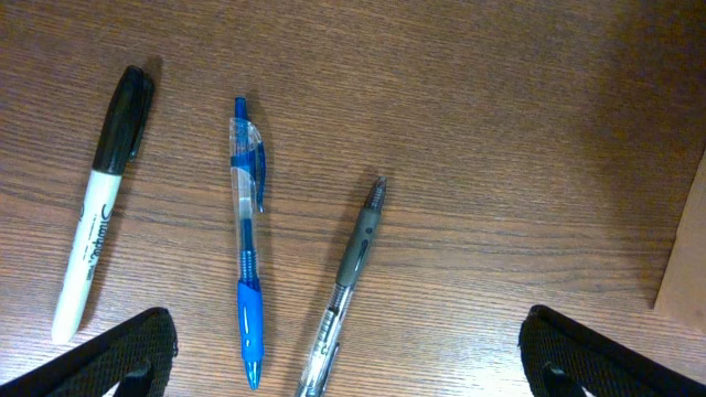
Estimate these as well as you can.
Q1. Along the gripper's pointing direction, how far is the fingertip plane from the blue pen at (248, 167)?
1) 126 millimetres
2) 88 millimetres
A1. 2) 88 millimetres

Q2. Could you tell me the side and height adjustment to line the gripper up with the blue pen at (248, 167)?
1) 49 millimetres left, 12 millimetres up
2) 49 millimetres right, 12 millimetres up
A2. 1) 49 millimetres left, 12 millimetres up

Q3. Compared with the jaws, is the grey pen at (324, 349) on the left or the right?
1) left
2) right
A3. 1) left

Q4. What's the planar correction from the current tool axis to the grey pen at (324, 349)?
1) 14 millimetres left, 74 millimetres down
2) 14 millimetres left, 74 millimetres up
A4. 1) 14 millimetres left, 74 millimetres down

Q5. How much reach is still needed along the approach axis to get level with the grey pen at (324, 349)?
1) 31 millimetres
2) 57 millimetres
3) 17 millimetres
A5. 2) 57 millimetres

